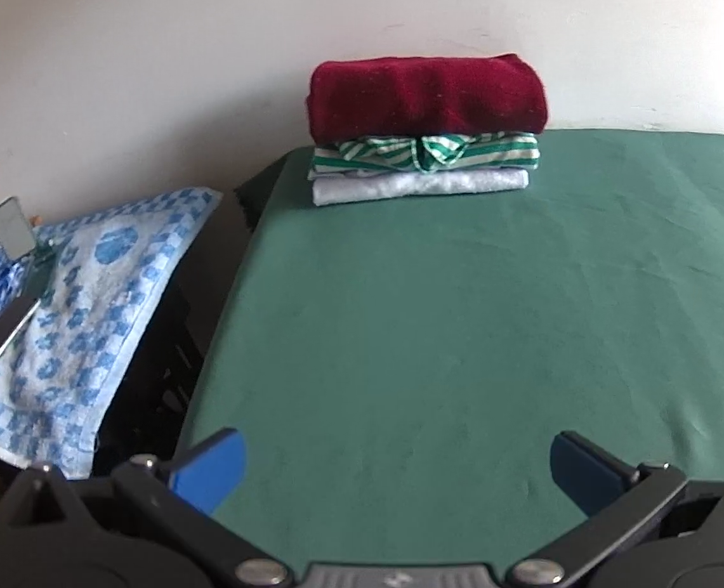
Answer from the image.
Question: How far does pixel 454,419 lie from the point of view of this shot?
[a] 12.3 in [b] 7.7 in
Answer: a

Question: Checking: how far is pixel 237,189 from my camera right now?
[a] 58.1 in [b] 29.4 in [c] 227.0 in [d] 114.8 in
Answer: b

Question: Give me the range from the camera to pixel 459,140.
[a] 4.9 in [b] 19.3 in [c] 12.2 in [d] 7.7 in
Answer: b

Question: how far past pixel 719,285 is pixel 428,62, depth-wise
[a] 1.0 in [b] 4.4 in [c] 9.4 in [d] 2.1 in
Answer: b

